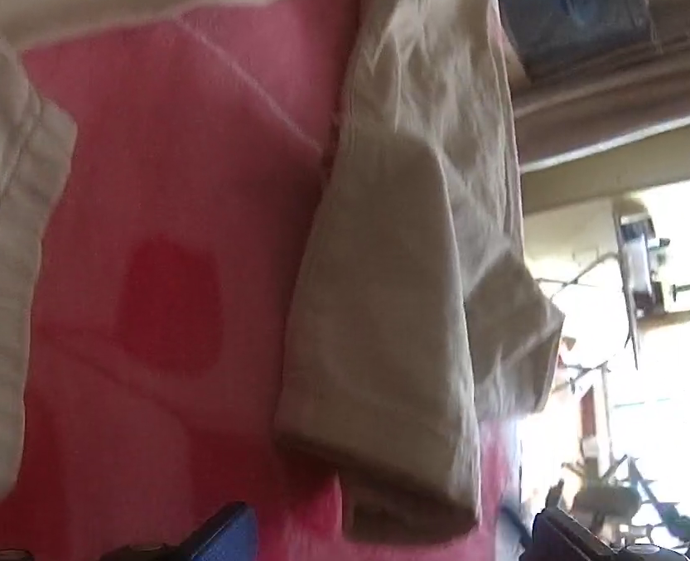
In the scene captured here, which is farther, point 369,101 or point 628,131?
point 628,131

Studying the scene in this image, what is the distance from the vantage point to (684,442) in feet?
8.127

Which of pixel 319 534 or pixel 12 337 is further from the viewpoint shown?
pixel 319 534

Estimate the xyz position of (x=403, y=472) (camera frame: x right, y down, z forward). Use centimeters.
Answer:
(1.9, 6.4, 20.0)

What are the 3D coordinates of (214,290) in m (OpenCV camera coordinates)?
(-0.043, 0.003, 0.202)

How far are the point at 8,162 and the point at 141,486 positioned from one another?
3.68 inches

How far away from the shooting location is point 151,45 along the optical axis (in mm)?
198

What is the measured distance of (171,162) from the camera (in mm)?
197

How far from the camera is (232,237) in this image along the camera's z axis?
21.6 centimetres

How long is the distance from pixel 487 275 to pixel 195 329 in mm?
188

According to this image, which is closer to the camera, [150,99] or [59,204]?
[59,204]

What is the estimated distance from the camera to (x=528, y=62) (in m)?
1.654

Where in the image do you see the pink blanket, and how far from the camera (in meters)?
(194, 224), 0.201 meters

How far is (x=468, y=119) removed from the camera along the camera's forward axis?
43.3 cm

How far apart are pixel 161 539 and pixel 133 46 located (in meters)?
0.156

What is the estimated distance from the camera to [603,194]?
1874 millimetres

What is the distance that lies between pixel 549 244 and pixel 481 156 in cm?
180.0

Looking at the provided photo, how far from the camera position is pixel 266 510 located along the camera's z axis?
0.647 ft

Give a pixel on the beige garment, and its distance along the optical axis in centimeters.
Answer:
(417, 291), 22.4 centimeters
